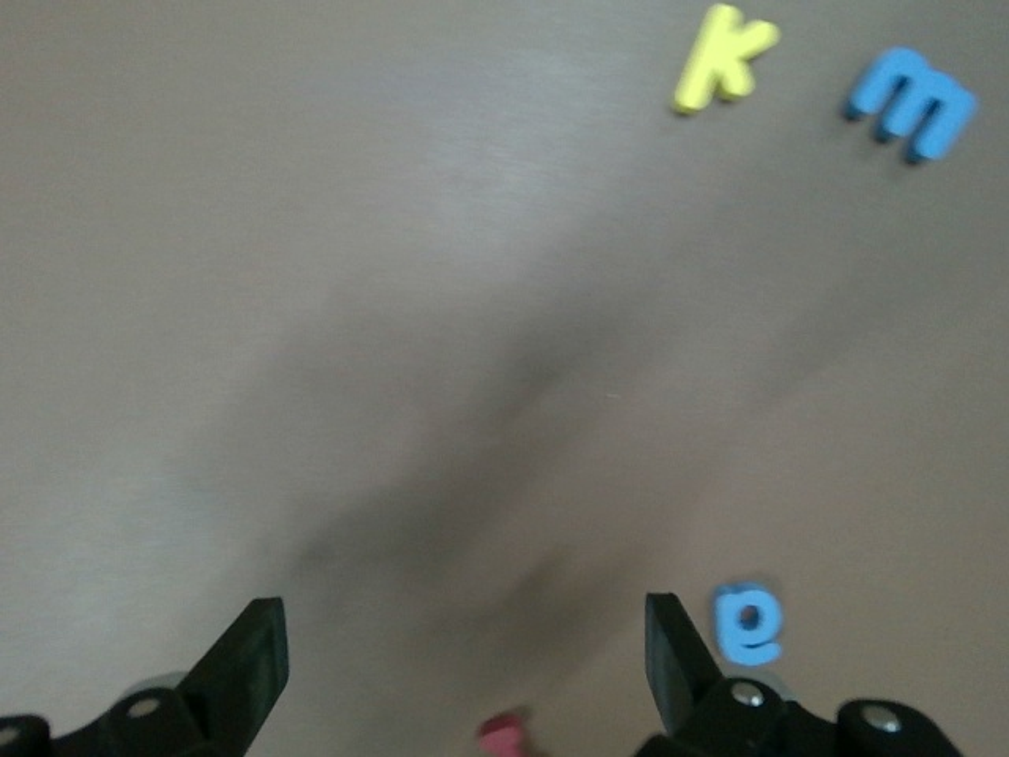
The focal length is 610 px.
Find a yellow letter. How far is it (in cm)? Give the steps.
Location: (727, 43)
Opposite edges: (691, 52), (752, 79)
Span in pixels = √((752 − 691)² + (79 − 52)²) = 67 px
True span ≈ 2.2 cm
Depth = focal length × true span / span in pixels = 610 × 2.2 / 67 = 20.0 cm
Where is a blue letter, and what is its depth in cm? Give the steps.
Location: (926, 95)
Opposite edges: (865, 72), (956, 138)
Span in pixels = √((956 − 865)² + (138 − 72)²) = 112 px
True span ≈ 3.9 cm
Depth = focal length × true span / span in pixels = 610 × 3.9 / 112 = 21.2 cm
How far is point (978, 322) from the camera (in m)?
0.224
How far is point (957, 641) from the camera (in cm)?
25.0
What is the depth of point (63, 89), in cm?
19.8
